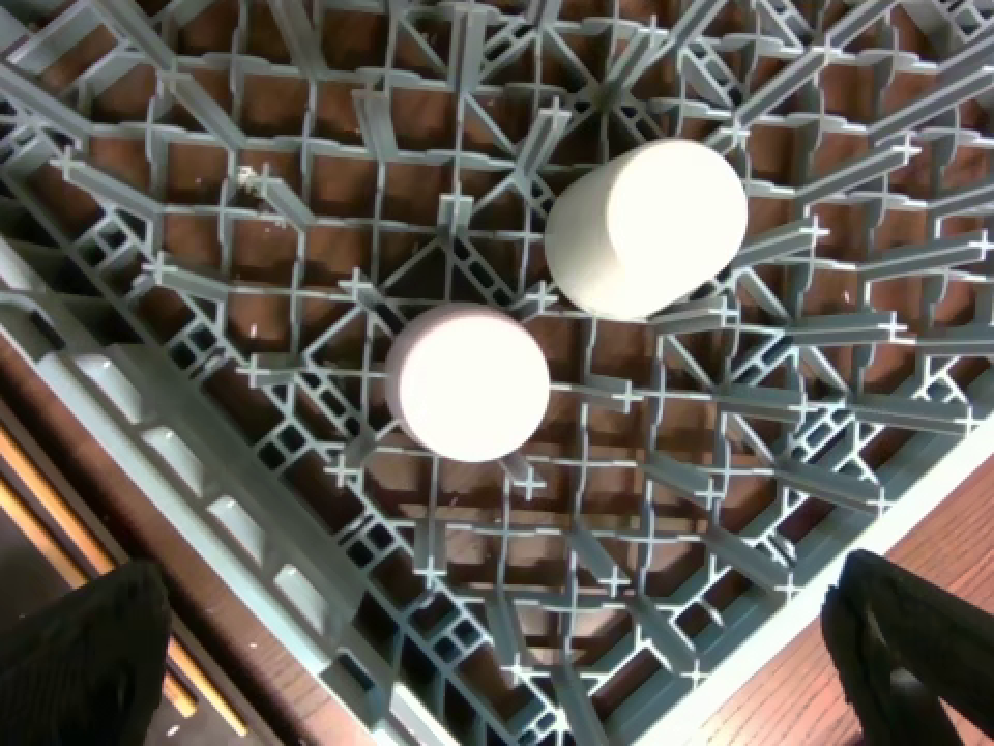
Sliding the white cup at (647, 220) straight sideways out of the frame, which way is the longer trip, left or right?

left

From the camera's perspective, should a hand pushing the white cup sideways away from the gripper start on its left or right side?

left

